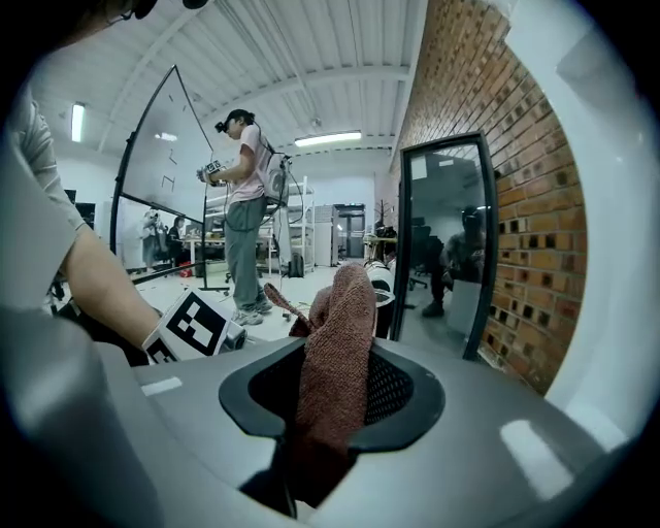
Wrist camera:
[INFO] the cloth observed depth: 8.3 cm
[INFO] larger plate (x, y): no larger plate visible
